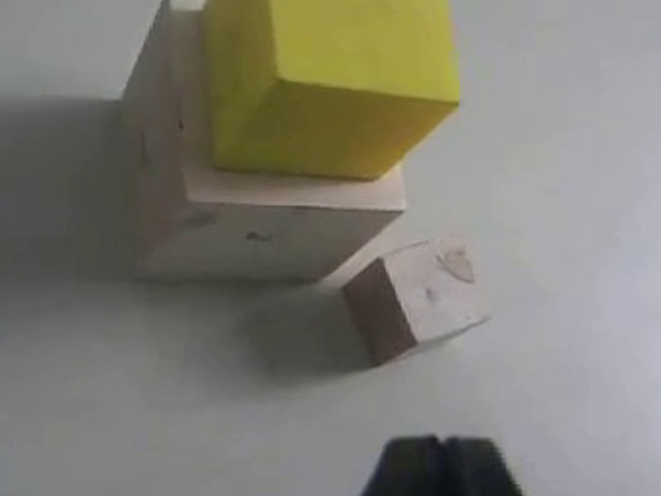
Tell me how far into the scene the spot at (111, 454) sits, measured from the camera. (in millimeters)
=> about 355 mm
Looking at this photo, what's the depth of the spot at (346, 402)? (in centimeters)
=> about 40 cm
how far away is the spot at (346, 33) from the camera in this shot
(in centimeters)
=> about 28 cm
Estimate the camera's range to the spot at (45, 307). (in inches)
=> about 14 in
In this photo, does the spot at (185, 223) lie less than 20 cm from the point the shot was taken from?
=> no
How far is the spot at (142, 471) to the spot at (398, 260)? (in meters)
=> about 0.12 m
